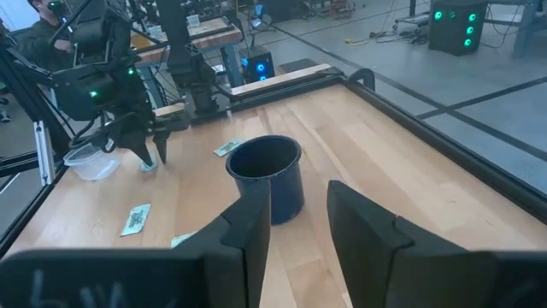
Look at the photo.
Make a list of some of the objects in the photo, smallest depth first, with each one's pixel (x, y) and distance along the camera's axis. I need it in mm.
- dark blue bucket: [274, 159]; 417 mm
- wooden workbench: [343, 137]; 533 mm
- clear plastic container: [89, 162]; 549 mm
- wooden workbench: [233, 36]; 1937 mm
- black computer tower: [257, 65]; 2834 mm
- black computer tower: [456, 26]; 3046 mm

